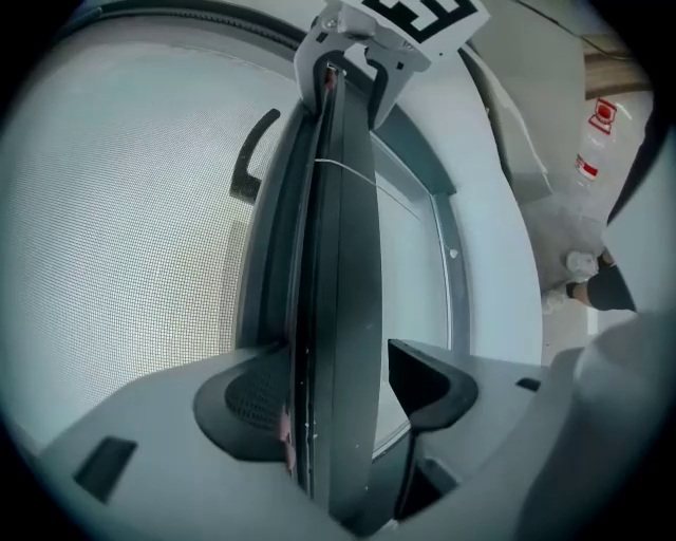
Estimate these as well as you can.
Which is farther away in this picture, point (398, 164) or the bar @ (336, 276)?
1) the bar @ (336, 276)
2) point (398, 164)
2
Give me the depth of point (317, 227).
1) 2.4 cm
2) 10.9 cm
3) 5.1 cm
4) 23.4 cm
2
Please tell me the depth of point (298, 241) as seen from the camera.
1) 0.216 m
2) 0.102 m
2
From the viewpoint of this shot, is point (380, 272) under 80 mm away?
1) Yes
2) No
2
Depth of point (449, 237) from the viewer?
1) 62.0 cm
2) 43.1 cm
1
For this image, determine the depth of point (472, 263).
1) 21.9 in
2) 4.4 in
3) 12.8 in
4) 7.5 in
1
